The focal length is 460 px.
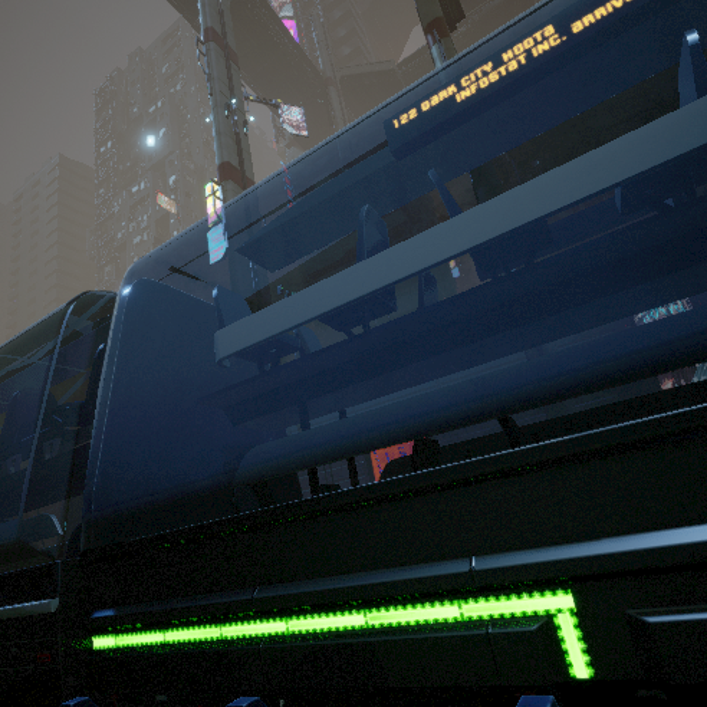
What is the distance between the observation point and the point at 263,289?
69.8 ft

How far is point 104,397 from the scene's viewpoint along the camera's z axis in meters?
3.95

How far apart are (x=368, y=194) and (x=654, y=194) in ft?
7.90

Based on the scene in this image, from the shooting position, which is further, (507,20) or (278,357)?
(507,20)

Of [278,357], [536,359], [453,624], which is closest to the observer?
[453,624]

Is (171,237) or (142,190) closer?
(171,237)

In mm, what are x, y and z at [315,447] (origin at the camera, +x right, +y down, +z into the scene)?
(-241, 600, 2856)

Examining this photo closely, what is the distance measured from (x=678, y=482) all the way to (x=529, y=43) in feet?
8.17

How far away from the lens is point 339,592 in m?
2.30

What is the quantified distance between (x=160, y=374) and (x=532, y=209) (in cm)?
358

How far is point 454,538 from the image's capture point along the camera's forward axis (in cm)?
213

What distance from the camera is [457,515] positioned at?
2148 mm

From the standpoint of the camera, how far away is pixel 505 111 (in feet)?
12.8

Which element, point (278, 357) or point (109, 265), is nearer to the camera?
point (278, 357)

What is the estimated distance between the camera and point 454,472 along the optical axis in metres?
2.15

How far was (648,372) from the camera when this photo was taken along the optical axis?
2.08 meters

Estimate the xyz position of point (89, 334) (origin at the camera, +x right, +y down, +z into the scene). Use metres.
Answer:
(-3.41, -0.23, 5.95)

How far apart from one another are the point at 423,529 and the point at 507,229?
1681 mm

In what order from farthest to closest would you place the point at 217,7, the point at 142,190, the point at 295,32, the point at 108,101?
the point at 108,101 > the point at 142,190 > the point at 295,32 > the point at 217,7

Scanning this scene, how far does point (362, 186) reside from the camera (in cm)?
438

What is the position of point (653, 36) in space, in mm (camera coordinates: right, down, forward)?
(2171, -2281, 3523)

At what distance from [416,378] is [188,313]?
2704 mm

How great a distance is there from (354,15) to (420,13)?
156 ft
